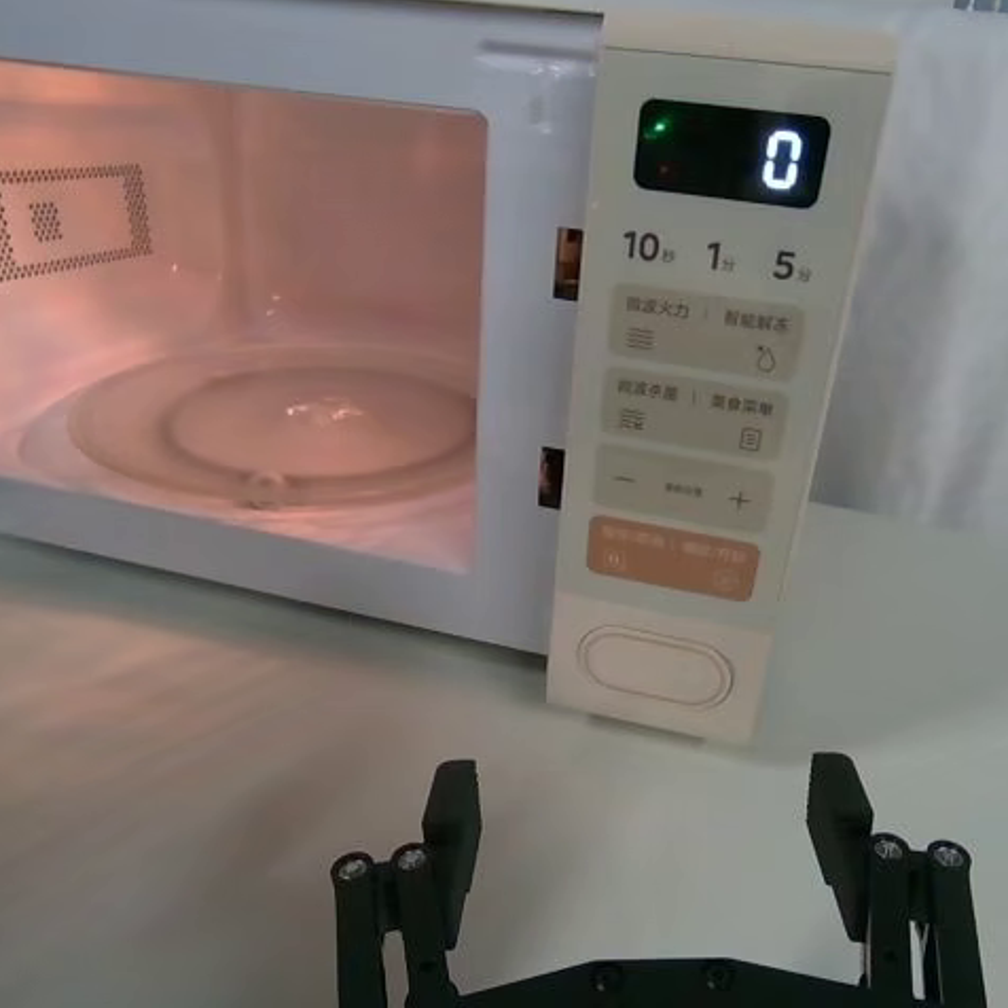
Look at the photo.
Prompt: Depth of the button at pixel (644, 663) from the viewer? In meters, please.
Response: It's 0.310 m away.

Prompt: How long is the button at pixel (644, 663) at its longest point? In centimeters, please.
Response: close to 5.8 cm

